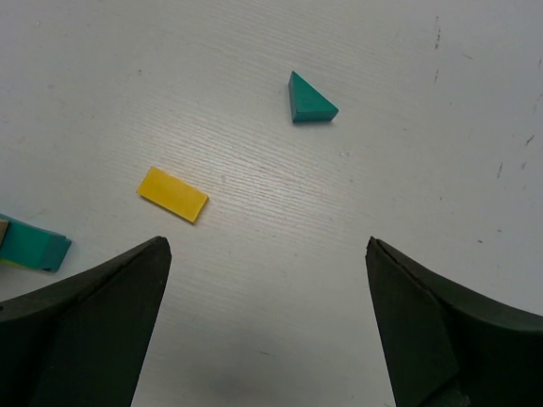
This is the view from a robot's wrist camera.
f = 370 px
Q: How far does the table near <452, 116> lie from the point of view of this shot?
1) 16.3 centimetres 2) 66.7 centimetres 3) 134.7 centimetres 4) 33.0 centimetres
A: 4
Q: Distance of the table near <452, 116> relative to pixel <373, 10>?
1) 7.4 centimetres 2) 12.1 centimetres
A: 2
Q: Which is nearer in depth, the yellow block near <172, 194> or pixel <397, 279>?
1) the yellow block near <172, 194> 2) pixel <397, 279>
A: 2
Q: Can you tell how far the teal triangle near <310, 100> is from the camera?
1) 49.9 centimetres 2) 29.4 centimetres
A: 2
